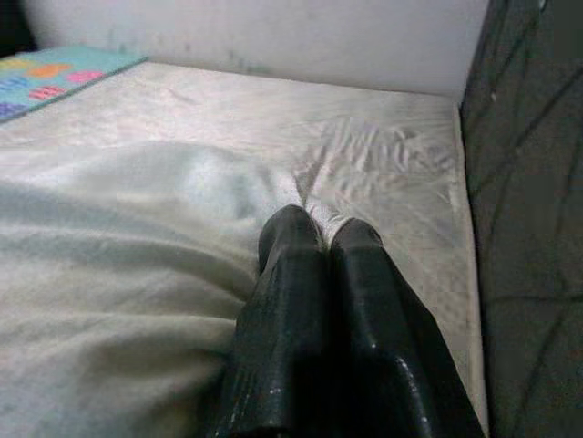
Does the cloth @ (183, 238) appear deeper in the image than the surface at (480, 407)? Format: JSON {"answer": false}
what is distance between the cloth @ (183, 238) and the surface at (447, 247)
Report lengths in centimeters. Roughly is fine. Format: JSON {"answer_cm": 63}
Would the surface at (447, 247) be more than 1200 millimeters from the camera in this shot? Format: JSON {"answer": false}
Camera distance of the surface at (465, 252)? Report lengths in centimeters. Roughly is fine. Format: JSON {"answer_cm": 64}
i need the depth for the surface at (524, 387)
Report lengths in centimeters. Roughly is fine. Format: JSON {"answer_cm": 37}
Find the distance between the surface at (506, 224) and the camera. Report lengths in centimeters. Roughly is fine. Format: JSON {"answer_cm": 51}
